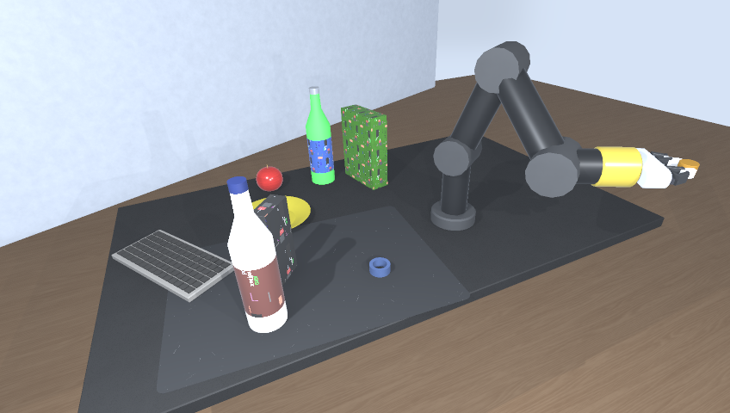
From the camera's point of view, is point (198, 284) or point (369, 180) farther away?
point (369, 180)

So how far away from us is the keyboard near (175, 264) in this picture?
90.2 centimetres

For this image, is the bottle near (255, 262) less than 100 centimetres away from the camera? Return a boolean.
true

